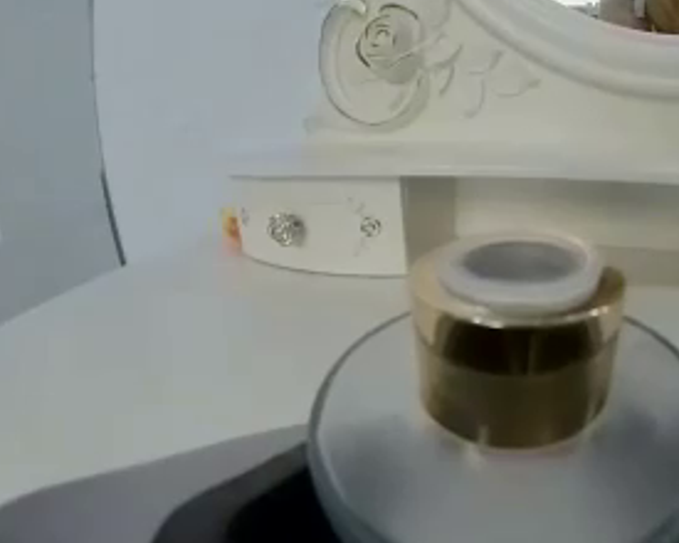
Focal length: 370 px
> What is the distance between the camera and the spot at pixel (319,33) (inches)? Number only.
13.7
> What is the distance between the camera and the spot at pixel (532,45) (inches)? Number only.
9.3
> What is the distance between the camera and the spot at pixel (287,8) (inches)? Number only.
14.6
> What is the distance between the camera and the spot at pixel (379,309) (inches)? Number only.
9.3
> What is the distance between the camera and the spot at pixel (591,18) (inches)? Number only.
8.1
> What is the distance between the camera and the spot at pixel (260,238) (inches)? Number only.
12.7
